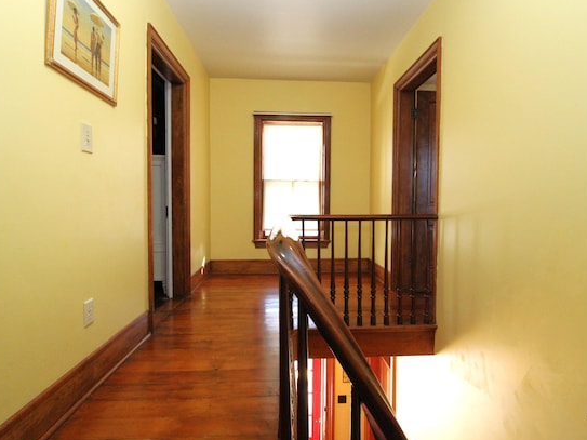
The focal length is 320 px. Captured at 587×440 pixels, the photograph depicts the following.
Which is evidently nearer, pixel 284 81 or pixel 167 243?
pixel 167 243

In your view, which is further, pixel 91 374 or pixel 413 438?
pixel 413 438

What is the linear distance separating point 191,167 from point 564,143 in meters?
3.05

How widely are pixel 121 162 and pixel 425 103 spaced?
2894 mm

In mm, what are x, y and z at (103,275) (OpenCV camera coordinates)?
(-1020, 296, 1736)

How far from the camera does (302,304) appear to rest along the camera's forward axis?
1.90 feet

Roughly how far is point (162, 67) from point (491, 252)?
289 centimetres

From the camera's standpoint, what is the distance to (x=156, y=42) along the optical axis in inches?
95.0

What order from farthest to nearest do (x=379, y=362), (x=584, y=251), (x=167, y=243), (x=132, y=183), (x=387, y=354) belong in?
(x=379, y=362), (x=167, y=243), (x=387, y=354), (x=132, y=183), (x=584, y=251)

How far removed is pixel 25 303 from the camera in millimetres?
1211

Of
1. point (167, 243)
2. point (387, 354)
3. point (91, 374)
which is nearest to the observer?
point (91, 374)

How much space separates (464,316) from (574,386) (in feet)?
2.75

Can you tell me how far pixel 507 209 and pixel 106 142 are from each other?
7.17 ft

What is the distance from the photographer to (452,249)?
2280mm

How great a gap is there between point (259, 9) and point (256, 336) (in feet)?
8.62

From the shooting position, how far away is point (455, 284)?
223 cm

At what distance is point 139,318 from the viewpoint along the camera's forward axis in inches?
86.0

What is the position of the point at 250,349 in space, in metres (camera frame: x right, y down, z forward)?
(-0.28, 0.85, 2.11)

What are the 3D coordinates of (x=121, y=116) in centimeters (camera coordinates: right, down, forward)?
(-103, -62, 194)

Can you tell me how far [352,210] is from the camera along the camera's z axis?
443 centimetres

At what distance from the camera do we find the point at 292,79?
4.24 metres

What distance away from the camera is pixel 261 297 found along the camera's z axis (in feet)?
10.9

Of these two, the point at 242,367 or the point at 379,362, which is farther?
the point at 379,362
